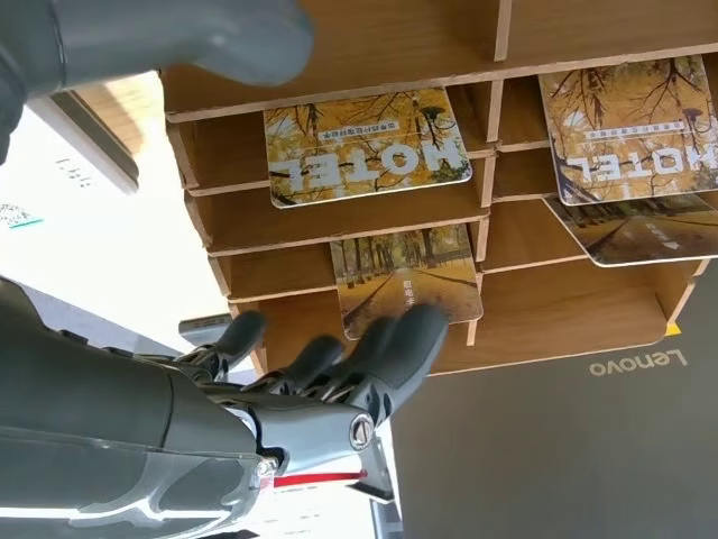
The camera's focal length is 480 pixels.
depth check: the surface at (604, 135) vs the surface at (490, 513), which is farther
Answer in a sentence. Between the surface at (604, 135) and the surface at (490, 513), the greater distance from the camera belongs to the surface at (490, 513).
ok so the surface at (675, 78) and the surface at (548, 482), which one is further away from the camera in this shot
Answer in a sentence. Of the surface at (675, 78) and the surface at (548, 482), the one sitting further away is the surface at (548, 482).
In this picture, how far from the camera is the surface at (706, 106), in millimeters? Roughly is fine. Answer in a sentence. The surface at (706, 106) lies at roughly 161 mm from the camera.
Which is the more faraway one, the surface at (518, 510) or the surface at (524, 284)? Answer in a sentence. Of the surface at (518, 510) and the surface at (524, 284), the camera is farther from the surface at (518, 510).
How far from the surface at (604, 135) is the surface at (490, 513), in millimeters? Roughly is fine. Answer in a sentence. As the crow flies, the surface at (490, 513) to the surface at (604, 135) is 255 mm.
